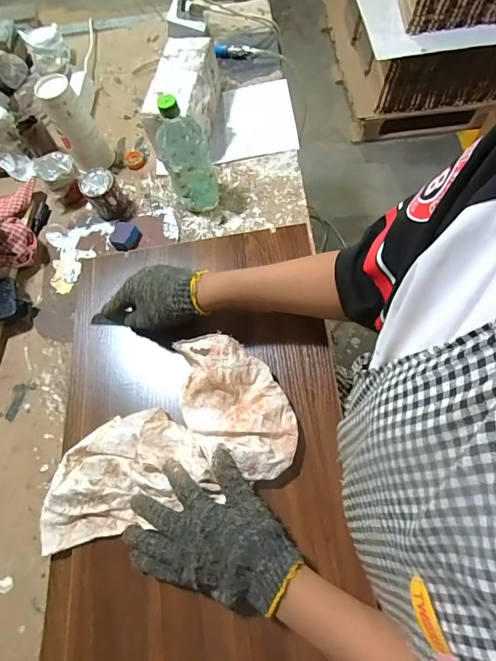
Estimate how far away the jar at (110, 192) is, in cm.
75.8
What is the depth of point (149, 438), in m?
0.433
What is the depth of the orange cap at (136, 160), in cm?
82.7
